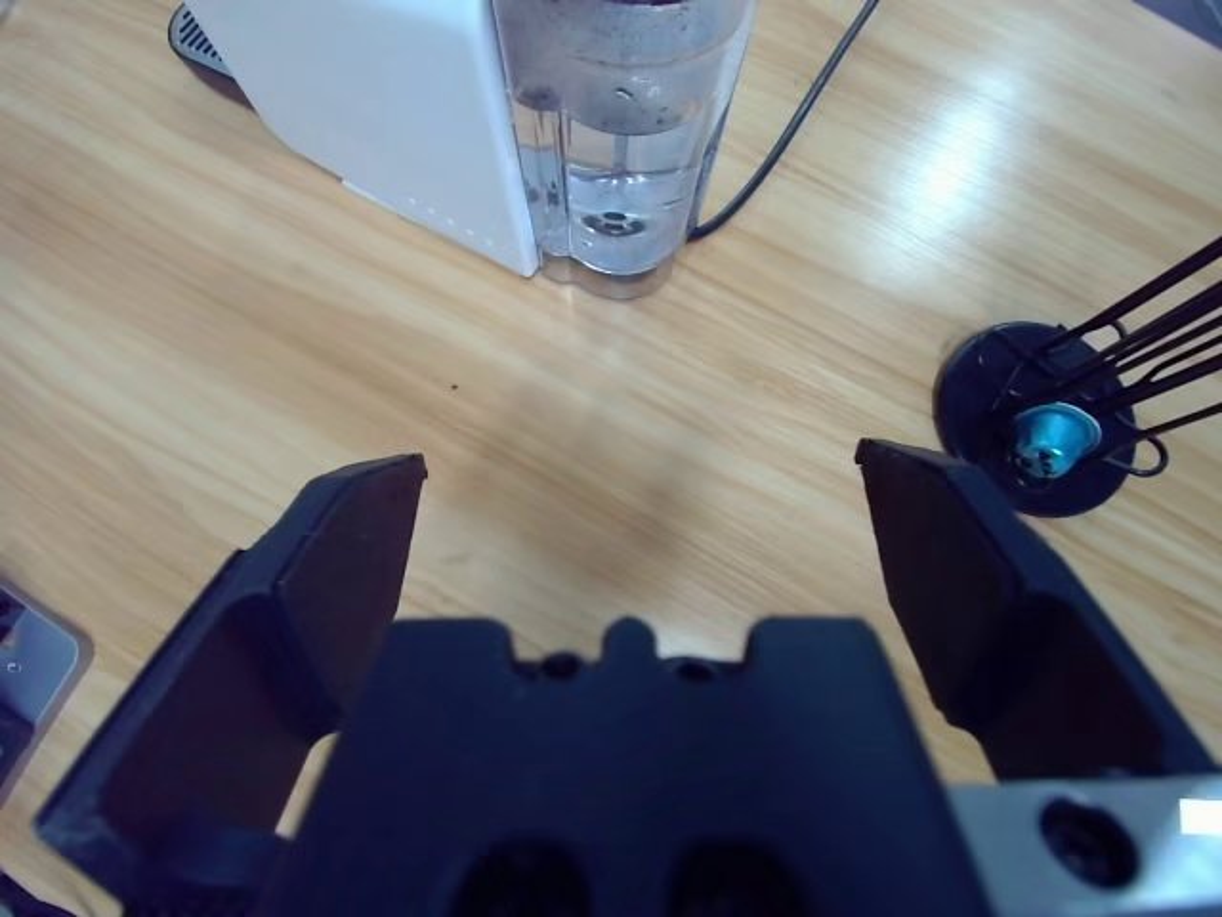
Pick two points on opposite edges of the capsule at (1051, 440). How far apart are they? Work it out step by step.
Real size ≈ 3.4 cm
Edge pixels: (1024, 411), (1075, 465)
Size in pixels = √((1075 − 1024)² + (465 − 411)²) = 74 px
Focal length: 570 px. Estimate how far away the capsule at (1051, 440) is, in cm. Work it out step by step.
Depth = focal length × real size ÷ size in pixels = 570 × 3.4 ÷ 74 = 26.2 cm
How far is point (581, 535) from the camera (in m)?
0.288
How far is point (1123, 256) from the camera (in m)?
0.337
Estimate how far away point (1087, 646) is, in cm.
6.5
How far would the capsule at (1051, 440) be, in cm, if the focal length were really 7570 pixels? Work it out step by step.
Depth = focal length × real size ÷ size in pixels = 7570 × 3.4 ÷ 74 = 347.8 cm
